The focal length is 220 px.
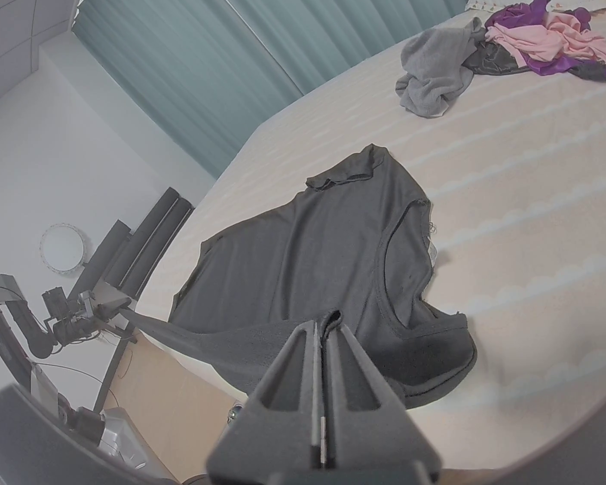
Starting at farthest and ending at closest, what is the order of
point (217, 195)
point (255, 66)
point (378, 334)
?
point (255, 66) → point (217, 195) → point (378, 334)

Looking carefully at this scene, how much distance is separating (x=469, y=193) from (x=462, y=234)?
5.9cm

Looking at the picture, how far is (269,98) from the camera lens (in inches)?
62.78

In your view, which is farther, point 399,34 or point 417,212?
point 399,34

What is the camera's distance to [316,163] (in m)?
0.506

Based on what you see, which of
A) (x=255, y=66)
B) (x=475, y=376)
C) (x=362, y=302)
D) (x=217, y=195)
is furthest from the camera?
(x=255, y=66)

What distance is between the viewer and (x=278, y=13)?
1006 mm

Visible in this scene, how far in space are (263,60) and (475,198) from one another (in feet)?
5.868

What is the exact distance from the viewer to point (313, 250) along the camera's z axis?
13.29 inches

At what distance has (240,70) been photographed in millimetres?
1431

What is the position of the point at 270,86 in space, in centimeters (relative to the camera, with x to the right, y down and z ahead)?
(-27.9, -122.5, 149.5)

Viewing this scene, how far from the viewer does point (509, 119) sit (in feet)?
0.701

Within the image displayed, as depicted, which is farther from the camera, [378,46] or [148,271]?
[148,271]

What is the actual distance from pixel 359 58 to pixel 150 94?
212.7cm

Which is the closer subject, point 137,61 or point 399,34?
point 399,34

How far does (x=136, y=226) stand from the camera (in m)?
2.015

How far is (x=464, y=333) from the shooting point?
14.8cm

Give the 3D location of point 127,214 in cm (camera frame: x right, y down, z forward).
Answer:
(-180.9, -22.6, 194.1)

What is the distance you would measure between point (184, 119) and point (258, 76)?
106.3cm

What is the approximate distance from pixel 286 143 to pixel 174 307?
637mm

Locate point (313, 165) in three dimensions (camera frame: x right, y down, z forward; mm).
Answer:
(24, -183, 513)

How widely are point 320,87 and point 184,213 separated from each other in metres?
1.930

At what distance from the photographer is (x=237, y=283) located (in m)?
0.425
